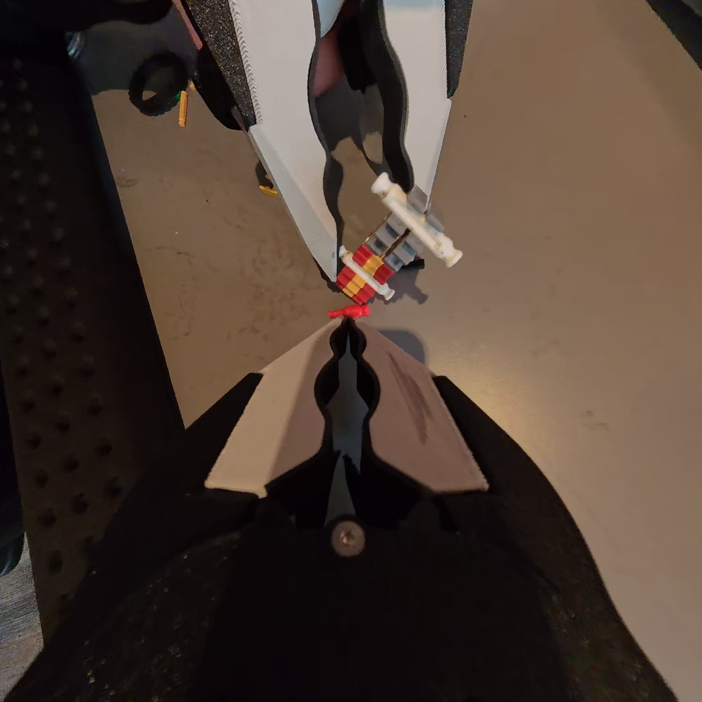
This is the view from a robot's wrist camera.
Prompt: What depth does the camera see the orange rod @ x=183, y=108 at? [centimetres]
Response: 20.1 centimetres

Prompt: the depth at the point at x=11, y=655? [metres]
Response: 0.998 metres

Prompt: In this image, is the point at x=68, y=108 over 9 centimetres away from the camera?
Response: yes

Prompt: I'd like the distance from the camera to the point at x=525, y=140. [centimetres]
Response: 15.0 centimetres

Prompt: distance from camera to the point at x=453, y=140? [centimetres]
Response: 15.9 centimetres

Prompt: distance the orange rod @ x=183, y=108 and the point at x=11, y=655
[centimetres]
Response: 177.2 centimetres

